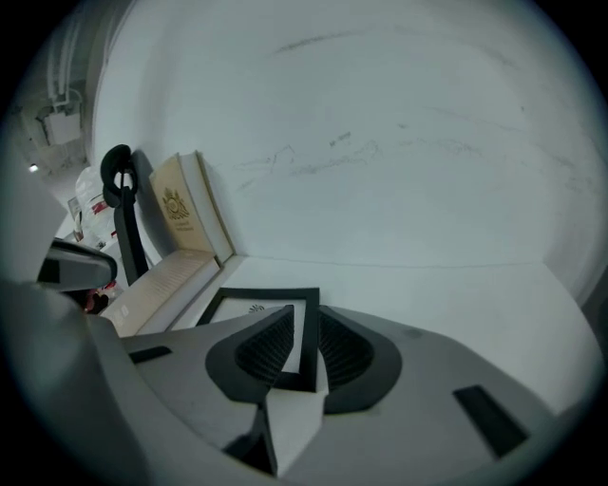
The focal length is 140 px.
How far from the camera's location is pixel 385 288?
177 millimetres

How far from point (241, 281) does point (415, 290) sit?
0.879ft

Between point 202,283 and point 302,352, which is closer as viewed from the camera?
point 302,352

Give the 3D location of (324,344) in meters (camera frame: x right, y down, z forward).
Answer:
(0.015, 0.081, 0.096)

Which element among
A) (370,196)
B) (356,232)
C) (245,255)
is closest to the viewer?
(370,196)

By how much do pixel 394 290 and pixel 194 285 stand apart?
1.011 feet

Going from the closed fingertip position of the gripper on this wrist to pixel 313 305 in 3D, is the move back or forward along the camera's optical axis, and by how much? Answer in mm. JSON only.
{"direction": "forward", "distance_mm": 53}

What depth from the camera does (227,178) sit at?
211 mm

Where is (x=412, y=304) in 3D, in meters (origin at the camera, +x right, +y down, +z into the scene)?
(0.136, 0.082, 0.148)

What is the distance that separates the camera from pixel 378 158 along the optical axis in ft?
0.454

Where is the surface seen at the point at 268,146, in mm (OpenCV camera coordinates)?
(-49, -124, 168)

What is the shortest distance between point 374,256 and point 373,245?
0.067 ft

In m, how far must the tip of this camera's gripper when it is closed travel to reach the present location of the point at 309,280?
0.107

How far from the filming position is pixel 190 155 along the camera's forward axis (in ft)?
0.609

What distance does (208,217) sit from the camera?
23.5cm

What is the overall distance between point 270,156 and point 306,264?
0.176 metres

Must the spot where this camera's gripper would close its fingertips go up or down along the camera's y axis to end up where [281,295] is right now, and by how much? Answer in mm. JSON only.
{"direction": "down", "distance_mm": 20}

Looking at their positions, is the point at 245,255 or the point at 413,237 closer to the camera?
the point at 413,237

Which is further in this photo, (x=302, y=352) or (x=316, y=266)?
(x=316, y=266)

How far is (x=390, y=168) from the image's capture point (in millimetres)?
139

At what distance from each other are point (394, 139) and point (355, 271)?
18.3 centimetres

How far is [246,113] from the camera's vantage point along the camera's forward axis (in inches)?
5.87

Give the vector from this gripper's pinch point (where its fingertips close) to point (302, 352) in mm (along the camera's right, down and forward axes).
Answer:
(4, 56, 11)

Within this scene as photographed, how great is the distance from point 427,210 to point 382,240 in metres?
0.072

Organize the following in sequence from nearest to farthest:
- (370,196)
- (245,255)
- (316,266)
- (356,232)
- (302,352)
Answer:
(302,352)
(370,196)
(356,232)
(316,266)
(245,255)

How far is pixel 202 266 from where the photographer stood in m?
0.219

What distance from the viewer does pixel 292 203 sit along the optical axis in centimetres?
20.1
